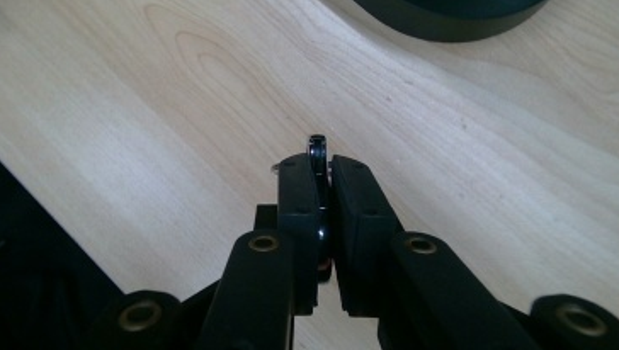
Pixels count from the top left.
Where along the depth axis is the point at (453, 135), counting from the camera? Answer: 22 centimeters
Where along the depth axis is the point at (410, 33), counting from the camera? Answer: 23 centimeters
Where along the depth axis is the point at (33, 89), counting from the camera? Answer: 23 centimeters
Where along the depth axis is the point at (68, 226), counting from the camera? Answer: 22 centimeters
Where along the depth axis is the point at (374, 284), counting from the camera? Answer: 8 centimeters
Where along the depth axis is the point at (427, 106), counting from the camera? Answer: 23 centimeters
